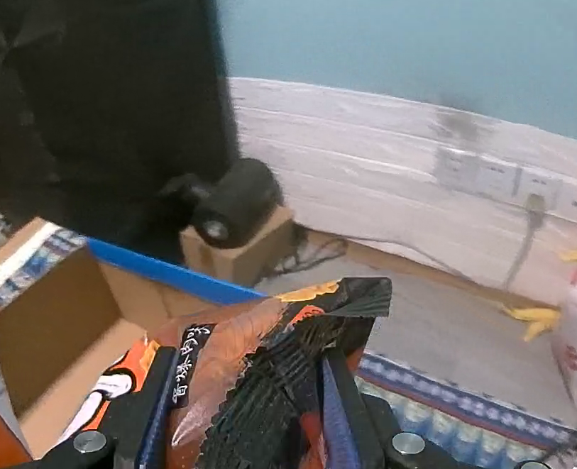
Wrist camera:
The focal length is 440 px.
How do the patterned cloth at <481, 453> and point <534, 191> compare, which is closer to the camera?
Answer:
patterned cloth at <481, 453>
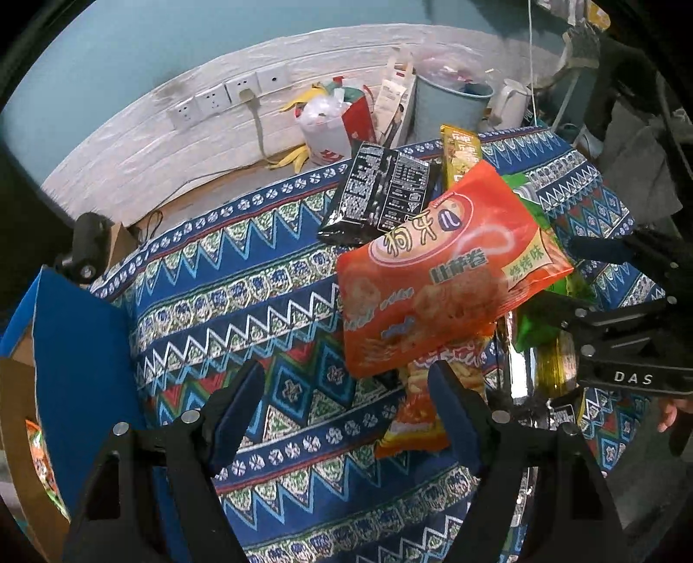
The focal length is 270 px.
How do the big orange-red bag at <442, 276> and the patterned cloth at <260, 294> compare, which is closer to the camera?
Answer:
big orange-red bag
